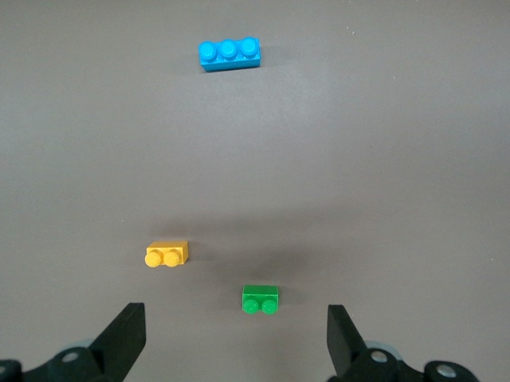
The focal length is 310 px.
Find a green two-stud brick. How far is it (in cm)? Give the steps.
Location: (259, 298)
Opposite edges: (242, 299), (277, 299)
Apparent span = 277 - 242 = 35 px
Real span ≈ 6.1 cm
Depth = focal length · real span / apparent span = 310 · 6.1 / 35 = 54.0 cm
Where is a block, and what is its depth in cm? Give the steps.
Location: (227, 55)
Opposite edges: (200, 57), (260, 51)
Apparent span = √((260 - 200)² + (57 - 51)²) = 60 px
Real span ≈ 9.3 cm
Depth = focal length · real span / apparent span = 310 · 9.3 / 60 = 48.0 cm
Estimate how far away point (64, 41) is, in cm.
51.2
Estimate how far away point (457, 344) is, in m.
0.592
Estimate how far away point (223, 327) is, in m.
0.587
